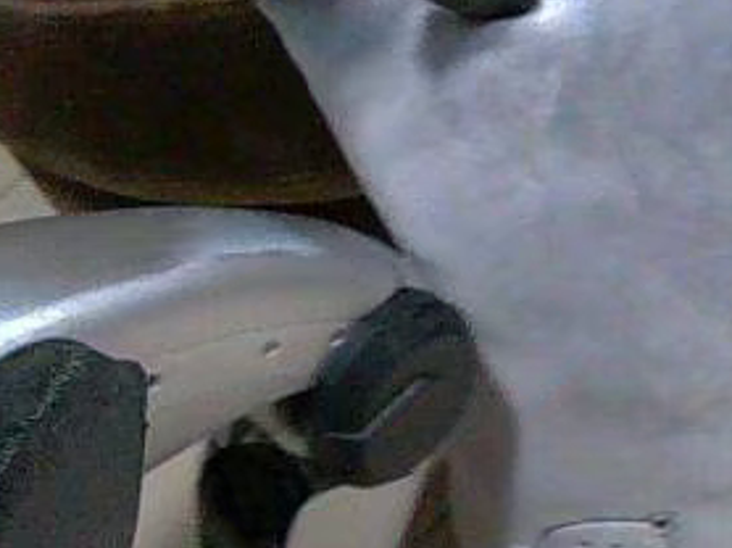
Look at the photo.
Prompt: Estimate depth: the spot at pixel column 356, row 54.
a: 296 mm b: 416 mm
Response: b

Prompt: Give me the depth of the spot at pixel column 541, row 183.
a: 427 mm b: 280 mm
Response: a

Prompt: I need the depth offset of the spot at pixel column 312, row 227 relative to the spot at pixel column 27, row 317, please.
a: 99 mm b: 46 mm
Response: a

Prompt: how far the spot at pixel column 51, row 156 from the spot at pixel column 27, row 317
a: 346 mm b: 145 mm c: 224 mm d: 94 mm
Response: a

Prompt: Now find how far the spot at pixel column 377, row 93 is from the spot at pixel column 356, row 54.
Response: 17 mm.

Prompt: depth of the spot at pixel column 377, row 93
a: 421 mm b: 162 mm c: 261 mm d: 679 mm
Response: a

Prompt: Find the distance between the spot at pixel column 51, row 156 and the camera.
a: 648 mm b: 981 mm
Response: a

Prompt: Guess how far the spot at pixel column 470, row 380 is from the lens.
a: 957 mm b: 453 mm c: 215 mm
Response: b

